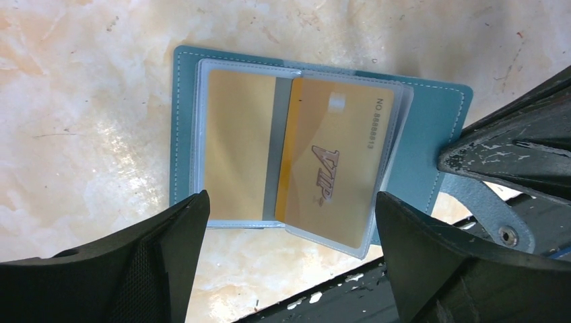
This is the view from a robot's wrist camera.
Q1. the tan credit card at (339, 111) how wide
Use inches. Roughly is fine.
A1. 2

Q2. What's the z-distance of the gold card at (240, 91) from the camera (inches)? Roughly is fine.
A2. 6

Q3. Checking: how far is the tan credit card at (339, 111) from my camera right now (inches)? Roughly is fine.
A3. 6

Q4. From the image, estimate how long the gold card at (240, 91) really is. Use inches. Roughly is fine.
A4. 3

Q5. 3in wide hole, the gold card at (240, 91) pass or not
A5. yes

